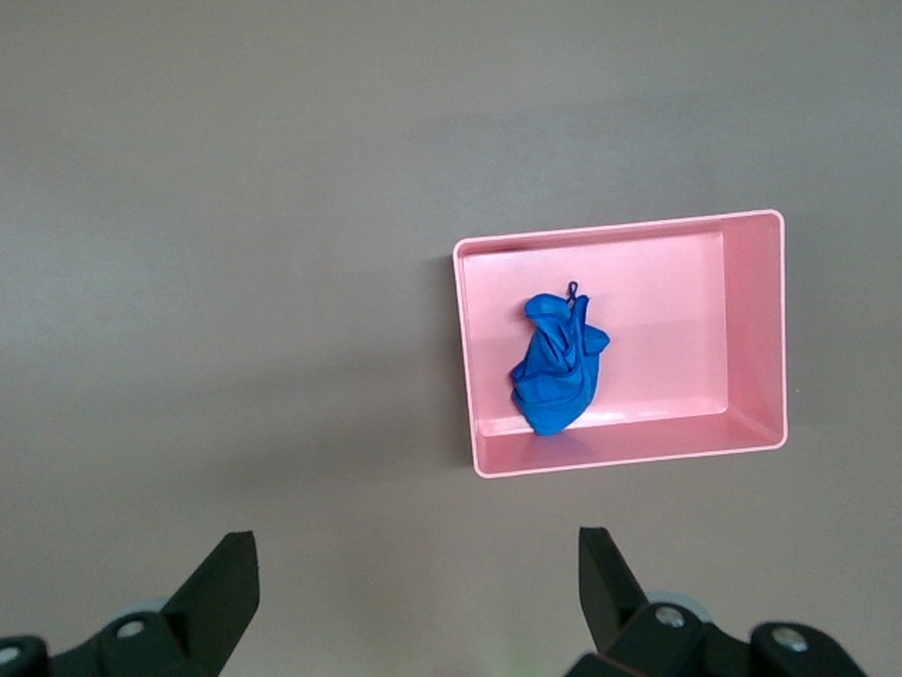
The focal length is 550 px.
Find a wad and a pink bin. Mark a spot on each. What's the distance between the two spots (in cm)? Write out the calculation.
Wad: pixel (558, 366), depth ≈ 60.0 cm
Pink bin: pixel (756, 330), depth ≈ 58.1 cm
Offset across the image ≈ 21.2 cm
Depth offset = 60.0 - 58.1 = 1.9 cm
Straight-line distance = sqrt(offset across the image^2 + depth offset^2) = sqrt(21.2^2 + 1.9^2) = 21.3 cm
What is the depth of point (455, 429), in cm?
65.3
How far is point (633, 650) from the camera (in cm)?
9.3
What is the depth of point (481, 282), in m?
0.627
